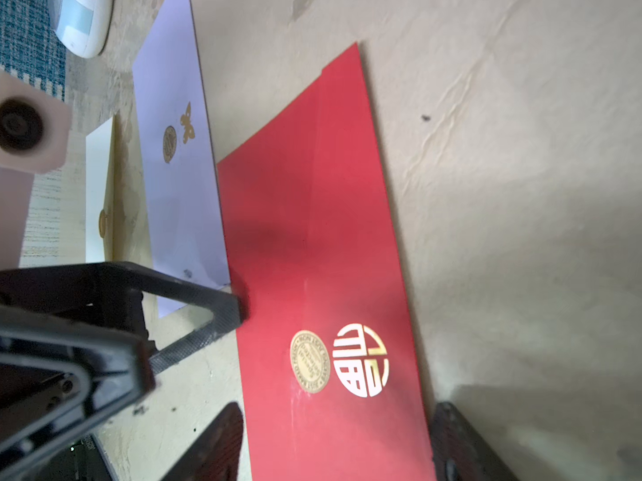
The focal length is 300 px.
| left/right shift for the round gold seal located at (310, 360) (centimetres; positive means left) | +1.4 |
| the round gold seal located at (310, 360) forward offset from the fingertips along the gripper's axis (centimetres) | 3.8 |
